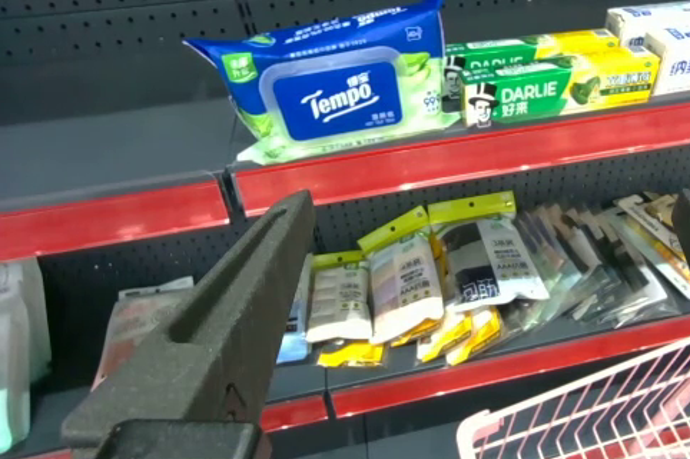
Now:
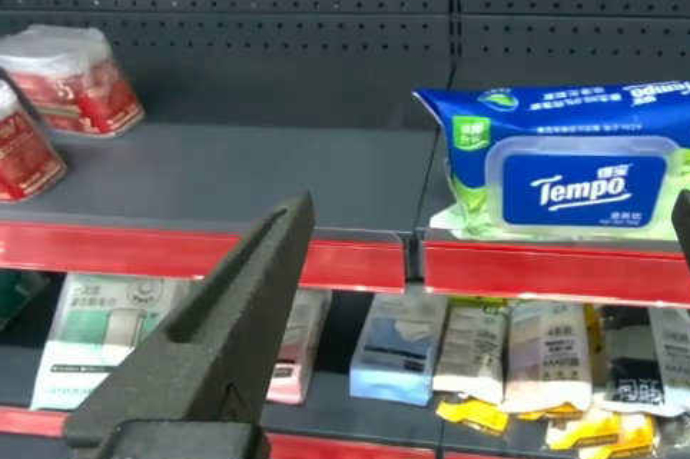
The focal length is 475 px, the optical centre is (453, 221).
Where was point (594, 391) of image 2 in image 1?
[446, 302]
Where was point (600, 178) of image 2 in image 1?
[351, 86]
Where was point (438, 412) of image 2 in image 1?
[319, 362]
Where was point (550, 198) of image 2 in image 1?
[320, 111]
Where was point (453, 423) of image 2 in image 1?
[334, 368]
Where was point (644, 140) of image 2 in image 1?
[372, 51]
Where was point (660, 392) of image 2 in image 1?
[495, 286]
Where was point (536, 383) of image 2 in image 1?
[397, 310]
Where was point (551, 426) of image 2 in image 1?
[420, 344]
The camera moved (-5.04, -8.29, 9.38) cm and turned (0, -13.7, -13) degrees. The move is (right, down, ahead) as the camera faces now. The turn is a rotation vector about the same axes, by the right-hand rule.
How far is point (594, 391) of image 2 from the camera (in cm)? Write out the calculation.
Same point in image 1: (446, 302)
Lens distortion: small
Without the rotation = (446, 302) rotated by (0, 13.7, 13) degrees = (542, 313)
Shift in y = 313 - 391 = -78 px
Pixels from centre = 313 - 221 = 92 px
Depth = (focal length * move down - pixels from centre * move ahead) / shift = (475 * (-8.29) - 92 * 9.38) / (-78) = (-3937.75 - 862.96) / (-78) = -4800.71 / (-78) = 61.5 cm
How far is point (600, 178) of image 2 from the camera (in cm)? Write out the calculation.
Same point in image 1: (351, 86)
Lens distortion: small
Without the rotation = (351, 86) rotated by (0, 13.7, 13) degrees = (497, 82)
Shift in x = 497 - 600 = -103 px
Pixels from centre = 497 - 453 = 44 px
Depth = (focal length * move right - pixels from centre * move ahead) / shift = (475 * (-5.04) - 44 * 9.38) / (-103) = (-2394 - 412.72) / (-103) = -2806.72 / (-103) = 27.2 cm
